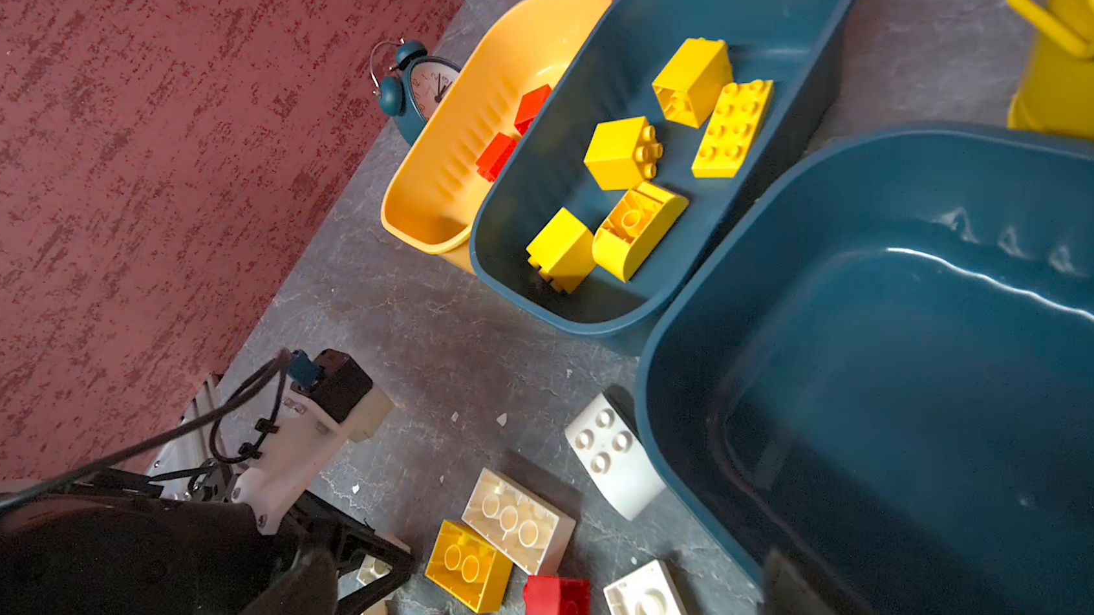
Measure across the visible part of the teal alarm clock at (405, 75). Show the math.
Actual size: about 7.9 cm
Opposite edges: (382, 111), (425, 48)
Size in the image = sqrt((425 - 382)^2 + (111 - 48)^2) = 76 px
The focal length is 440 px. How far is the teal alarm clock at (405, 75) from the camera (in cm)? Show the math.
Depth = focal length * actual size / size in the image = 440 * 7.9 / 76 = 45.7 cm
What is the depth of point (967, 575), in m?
0.157
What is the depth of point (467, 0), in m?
0.702
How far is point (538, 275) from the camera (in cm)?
33.2
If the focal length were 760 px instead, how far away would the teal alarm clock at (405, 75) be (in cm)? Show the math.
Depth = focal length * actual size / size in the image = 760 * 7.9 / 76 = 79.0 cm
